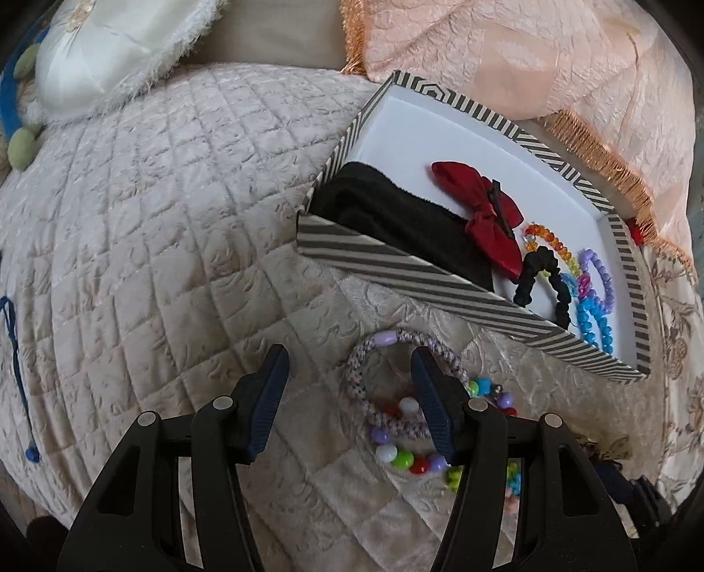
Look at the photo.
> Camera-to-spot at (271,205) range, in millimetres? No need to be exact. Leave out the unit.
155
> Say which is nearer to the lens: the spot at (271,463) or the spot at (424,67).
spot at (271,463)
> Is the spot at (517,89) more remote from the camera than the spot at (265,140)?
yes
> Which of the spot at (211,266) and the spot at (437,460) is at the front, depth-wise?
spot at (437,460)
> Estimate the true distance between the spot at (437,460) and the spot at (265,140). Report lengths in millimetres. No need to be exact. Leave out the unit.
235
> Kindly provide the distance between the spot at (517,89) and the spot at (271,463). Report lengths in millimetres. No need to be exact. Leave out the unit.
422
> Tell me the distance between the spot at (424,67) and the spot at (271,205). Report lengths in millimetres. No need to be exact. Leave out the unit.
271
